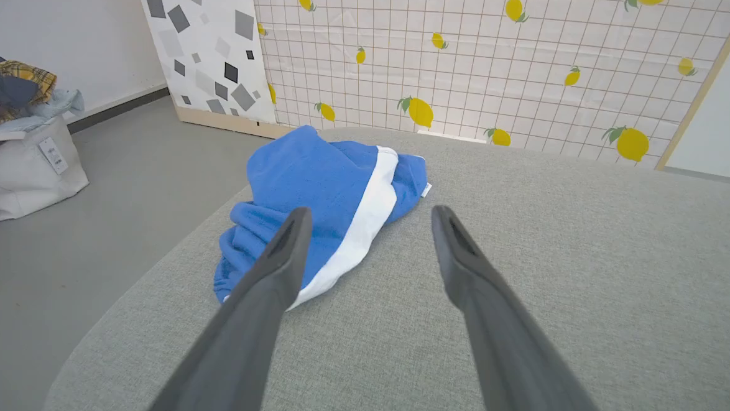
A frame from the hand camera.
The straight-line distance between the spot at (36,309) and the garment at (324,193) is 86.5 centimetres.
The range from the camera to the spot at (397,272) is 26.2 centimetres.
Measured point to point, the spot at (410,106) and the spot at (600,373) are 87.8 centimetres apart.
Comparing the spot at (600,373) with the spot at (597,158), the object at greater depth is the spot at (597,158).
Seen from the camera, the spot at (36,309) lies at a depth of 65.9 centimetres.
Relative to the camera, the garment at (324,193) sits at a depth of 26.5 centimetres.
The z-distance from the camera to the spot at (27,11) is 102.3 centimetres.
